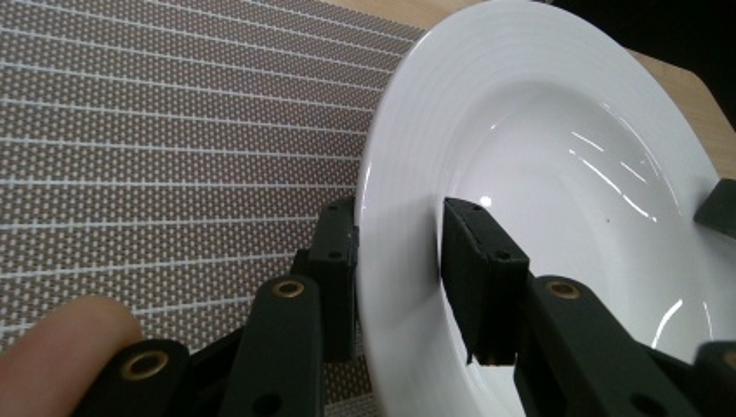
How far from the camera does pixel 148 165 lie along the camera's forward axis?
0.117 meters

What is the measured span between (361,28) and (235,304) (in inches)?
5.85

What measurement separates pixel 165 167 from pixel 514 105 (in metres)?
0.134

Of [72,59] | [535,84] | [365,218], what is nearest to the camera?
[365,218]

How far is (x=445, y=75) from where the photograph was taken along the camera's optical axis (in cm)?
11.8

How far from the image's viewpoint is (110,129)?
0.381 feet

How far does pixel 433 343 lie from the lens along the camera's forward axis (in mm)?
87

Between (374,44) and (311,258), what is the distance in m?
0.149

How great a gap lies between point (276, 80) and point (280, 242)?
69 mm

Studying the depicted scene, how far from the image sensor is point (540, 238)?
0.539 feet

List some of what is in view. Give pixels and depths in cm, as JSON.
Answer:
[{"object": "plate", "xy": [556, 216], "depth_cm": 17.1}, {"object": "mat", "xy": [174, 157], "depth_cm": 12.2}]

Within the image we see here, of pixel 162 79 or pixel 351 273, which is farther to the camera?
pixel 162 79

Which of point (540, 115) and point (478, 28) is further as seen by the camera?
point (540, 115)

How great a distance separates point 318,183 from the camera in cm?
14.3

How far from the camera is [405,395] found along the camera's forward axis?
0.080m

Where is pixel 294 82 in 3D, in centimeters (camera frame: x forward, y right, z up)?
(15.7, -3.1, 5.3)

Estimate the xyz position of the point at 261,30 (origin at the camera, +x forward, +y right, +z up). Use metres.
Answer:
(0.160, -0.046, 0.076)

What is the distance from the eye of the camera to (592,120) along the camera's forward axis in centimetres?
17.4
